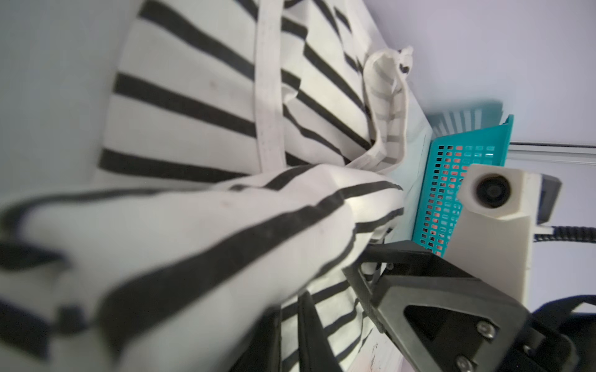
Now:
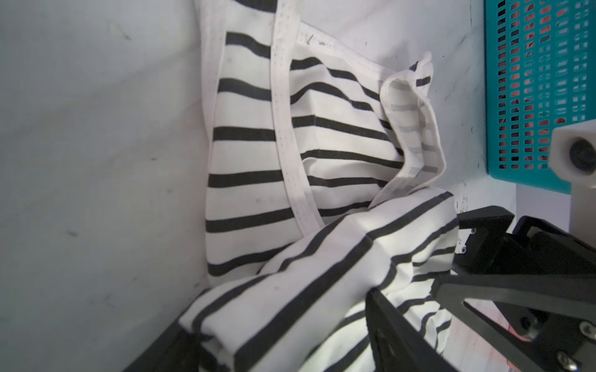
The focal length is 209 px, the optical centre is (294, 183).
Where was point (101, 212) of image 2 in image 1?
out of view
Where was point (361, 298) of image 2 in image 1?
moved
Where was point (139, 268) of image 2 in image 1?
out of view
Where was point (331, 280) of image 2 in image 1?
moved
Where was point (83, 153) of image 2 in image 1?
out of view
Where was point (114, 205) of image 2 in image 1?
out of view
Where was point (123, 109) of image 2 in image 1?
out of view
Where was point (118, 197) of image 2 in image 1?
out of view
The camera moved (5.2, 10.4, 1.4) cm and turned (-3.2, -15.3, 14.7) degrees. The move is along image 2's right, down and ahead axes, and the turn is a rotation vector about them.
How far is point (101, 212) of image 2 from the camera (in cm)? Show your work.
In image 1: out of view, so can't triangulate
Depth ≈ 7.3 cm
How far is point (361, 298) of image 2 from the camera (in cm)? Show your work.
In image 1: it moved, so can't triangulate
Depth ≈ 8.6 cm
